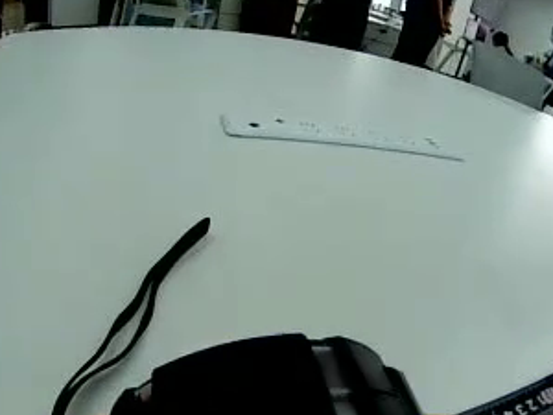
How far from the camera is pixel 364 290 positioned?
215 mm

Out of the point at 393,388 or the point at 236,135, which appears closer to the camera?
the point at 393,388

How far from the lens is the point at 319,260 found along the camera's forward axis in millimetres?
230

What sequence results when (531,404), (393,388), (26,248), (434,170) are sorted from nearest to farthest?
(393,388)
(531,404)
(26,248)
(434,170)

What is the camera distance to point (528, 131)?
757mm

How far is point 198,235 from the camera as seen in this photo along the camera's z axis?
0.216 metres

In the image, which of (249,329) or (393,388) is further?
(249,329)

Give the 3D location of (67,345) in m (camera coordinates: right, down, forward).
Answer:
(-0.094, 0.059, 0.147)

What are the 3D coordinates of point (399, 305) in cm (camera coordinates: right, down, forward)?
(7.1, 5.5, 21.1)

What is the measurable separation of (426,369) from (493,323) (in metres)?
0.073

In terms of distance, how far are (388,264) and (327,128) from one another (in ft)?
0.706

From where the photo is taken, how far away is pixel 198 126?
358mm

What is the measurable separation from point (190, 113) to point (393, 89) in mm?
440

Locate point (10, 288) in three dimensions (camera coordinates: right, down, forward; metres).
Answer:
(-0.138, 0.038, 0.163)

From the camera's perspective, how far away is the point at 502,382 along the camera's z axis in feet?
0.566

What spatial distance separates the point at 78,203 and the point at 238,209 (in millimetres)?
107

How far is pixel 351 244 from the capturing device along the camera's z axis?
250 mm

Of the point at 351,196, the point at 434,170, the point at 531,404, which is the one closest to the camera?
the point at 531,404

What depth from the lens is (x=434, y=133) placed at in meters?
0.500

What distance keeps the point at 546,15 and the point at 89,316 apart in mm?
7115

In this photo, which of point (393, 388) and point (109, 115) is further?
point (109, 115)

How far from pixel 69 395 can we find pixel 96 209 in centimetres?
13.6

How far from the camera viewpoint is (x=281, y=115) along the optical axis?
421 millimetres
